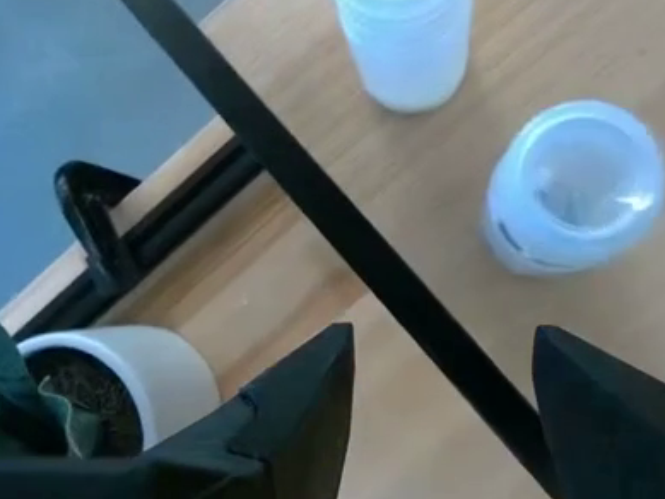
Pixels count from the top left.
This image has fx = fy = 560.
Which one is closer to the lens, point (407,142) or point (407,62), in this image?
point (407,62)
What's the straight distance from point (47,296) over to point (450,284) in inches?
10.2 inches
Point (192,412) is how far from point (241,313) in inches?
2.4 inches
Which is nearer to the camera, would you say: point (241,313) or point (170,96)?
point (241,313)
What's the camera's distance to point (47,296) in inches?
13.1 inches
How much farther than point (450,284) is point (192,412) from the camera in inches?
5.1 inches
